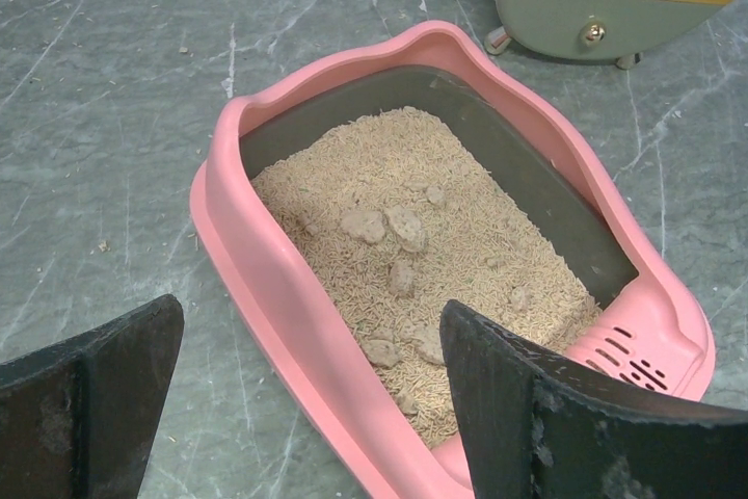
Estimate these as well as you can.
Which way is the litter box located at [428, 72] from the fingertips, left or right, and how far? The left-right offset of the litter box located at [428, 72] with respect to the end effector is 9 cm right.
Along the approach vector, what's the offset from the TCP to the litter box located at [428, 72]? Looking down the gripper's axis, the fingertips are behind the litter box located at [428, 72] by 29 cm.
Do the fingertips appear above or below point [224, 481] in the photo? In the photo, the fingertips are above point [224, 481].
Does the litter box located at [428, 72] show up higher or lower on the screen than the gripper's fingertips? The litter box located at [428, 72] is higher in the picture.
